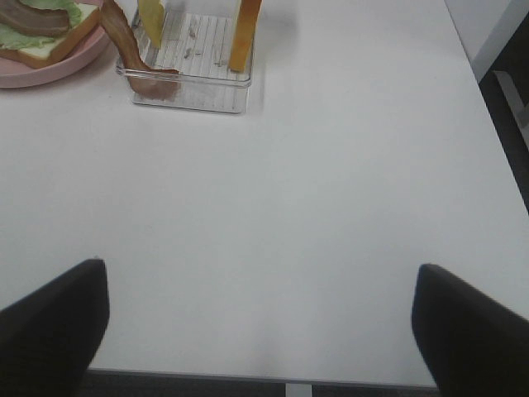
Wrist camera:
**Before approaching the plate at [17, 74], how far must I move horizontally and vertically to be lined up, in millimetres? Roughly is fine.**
236 left, 26 up

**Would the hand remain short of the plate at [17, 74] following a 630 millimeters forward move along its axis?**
no

